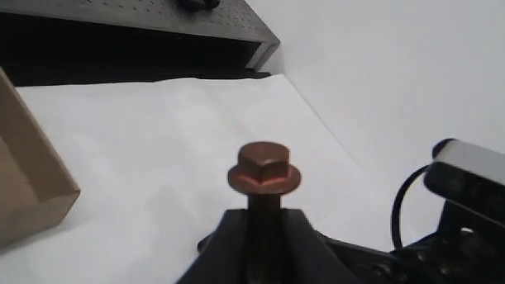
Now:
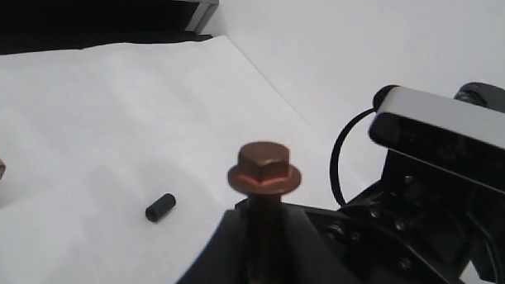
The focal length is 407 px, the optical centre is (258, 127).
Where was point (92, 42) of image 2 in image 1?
[161, 76]
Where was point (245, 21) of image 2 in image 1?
[304, 62]
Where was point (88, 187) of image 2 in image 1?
[148, 216]
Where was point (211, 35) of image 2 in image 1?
[269, 73]
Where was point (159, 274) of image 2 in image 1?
out of view
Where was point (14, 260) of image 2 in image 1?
[77, 281]
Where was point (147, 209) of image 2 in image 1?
[199, 242]
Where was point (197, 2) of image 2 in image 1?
[260, 42]
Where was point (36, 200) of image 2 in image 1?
[102, 224]
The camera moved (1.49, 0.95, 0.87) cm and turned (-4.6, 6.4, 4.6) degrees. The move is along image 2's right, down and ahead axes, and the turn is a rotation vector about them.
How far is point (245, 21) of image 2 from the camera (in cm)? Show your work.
Same point in image 1: (304, 62)
Lens distortion: small
With the camera's turn undone = (304, 62) rotated by (4.6, -6.4, -4.6) degrees = (252, 27)
Disparity in x = 252 − 245 = 7 px, too small to triangulate
Depth by eye ≈ 85.7 cm
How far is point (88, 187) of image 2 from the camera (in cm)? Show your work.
Same point in image 1: (148, 216)
Lens distortion: small
With the camera's turn undone = (148, 216) rotated by (4.6, -6.4, -4.6) degrees = (106, 195)
Disparity in x = 106 − 88 = 18 px
Pixels from centre = 106 − 258 = -152 px
Depth = (focal length × move right − pixels from centre × move ahead) / disparity = (407 × 1.49 − (-152) × 0.87) / 18 = (606.43 − (-132.24)) / 18 = 738.67 / 18 = 41.0 cm
